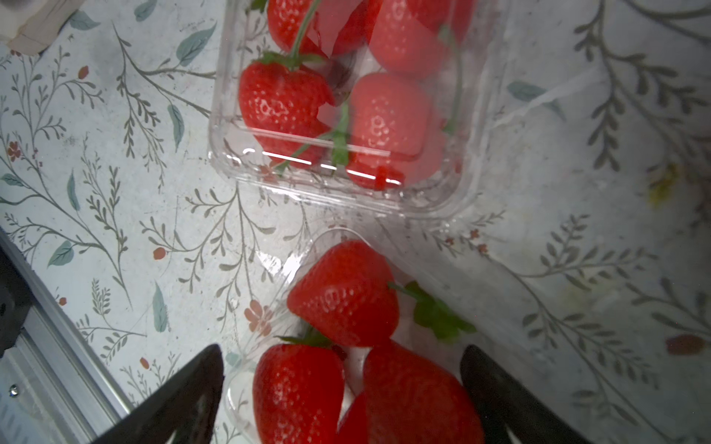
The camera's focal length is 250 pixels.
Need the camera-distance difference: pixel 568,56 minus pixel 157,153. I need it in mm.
About -59 mm.
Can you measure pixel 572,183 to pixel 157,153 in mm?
About 215 mm.
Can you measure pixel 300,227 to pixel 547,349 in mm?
About 118 mm.
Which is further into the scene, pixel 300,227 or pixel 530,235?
Pixel 300,227.
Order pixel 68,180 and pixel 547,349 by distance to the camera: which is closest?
Pixel 547,349.
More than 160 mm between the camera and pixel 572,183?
No.
